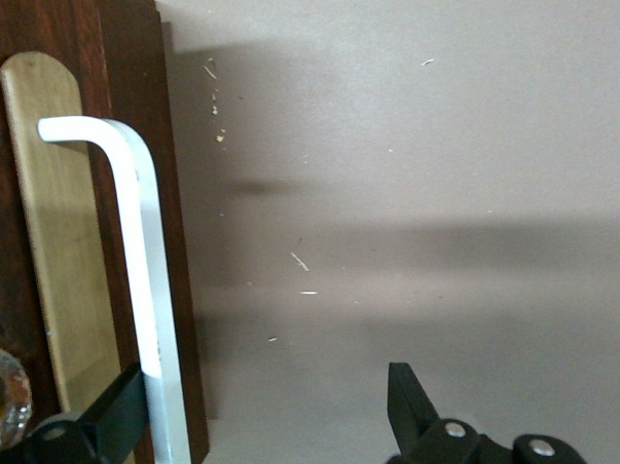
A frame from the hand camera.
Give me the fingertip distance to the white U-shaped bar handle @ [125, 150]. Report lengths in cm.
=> About 10.3cm.
